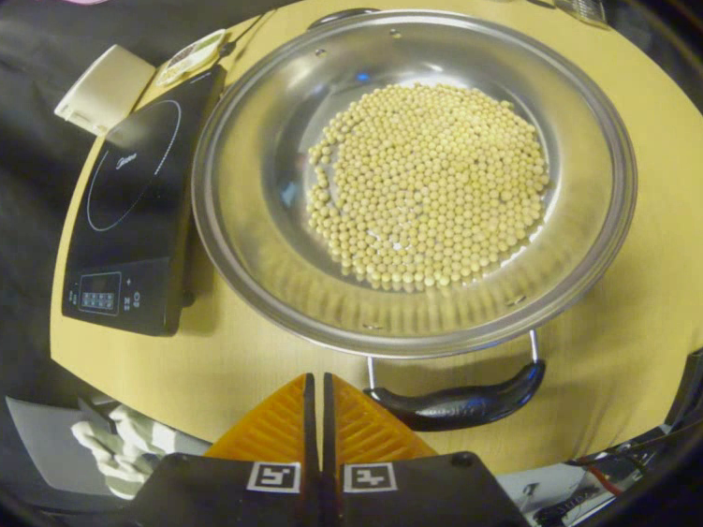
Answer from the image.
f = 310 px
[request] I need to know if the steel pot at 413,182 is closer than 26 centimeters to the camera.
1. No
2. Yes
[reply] 2.
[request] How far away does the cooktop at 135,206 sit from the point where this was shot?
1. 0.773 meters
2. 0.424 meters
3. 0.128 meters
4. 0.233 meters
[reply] 4.
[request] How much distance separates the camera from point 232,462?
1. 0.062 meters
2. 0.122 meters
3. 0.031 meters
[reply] 1.
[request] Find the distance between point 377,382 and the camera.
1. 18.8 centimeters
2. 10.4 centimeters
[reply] 1.
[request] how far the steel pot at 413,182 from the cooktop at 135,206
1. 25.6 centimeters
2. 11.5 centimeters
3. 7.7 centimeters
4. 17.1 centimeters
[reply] 1.
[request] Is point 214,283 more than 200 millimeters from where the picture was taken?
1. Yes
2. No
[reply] 1.
